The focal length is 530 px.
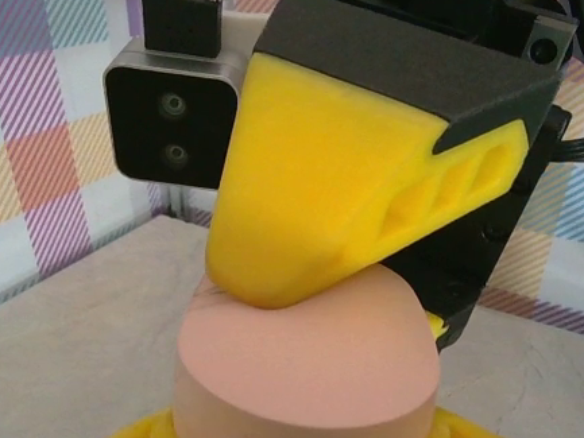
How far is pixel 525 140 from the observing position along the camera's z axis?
0.100 metres

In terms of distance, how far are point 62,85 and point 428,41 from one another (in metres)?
0.648

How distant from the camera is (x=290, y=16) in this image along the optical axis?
10.1 centimetres

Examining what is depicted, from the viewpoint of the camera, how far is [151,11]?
0.521 ft

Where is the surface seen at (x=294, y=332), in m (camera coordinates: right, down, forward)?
(0.000, 0.016, 0.076)

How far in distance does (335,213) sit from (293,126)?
0.61 inches

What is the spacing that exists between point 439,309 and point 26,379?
47.6 cm

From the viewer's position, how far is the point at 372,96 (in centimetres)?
8.1

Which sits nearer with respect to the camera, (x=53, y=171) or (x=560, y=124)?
(x=560, y=124)

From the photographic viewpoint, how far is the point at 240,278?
0.264ft

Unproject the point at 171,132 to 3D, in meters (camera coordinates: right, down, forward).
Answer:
(-0.038, -0.027, 0.170)

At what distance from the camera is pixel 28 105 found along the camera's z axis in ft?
2.027

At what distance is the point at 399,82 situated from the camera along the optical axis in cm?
8.5

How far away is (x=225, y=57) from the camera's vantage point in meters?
0.166

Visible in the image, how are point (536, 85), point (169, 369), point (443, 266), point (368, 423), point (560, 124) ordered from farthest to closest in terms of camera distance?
point (169, 369), point (443, 266), point (560, 124), point (536, 85), point (368, 423)

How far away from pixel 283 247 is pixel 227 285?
0.011 meters

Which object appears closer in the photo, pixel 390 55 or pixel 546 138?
pixel 390 55

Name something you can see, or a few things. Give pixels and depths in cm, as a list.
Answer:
- round peach-pink plastic charging case [306,378]: 6.7 cm
